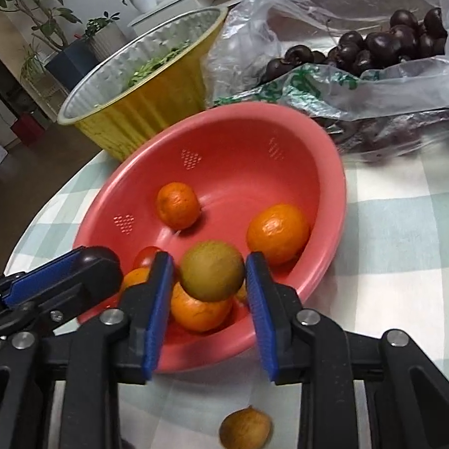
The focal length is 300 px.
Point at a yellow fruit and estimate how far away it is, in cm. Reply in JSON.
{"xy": [211, 267], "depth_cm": 11.5}
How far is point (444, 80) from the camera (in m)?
0.12
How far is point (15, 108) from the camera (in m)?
2.82
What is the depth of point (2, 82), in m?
2.58
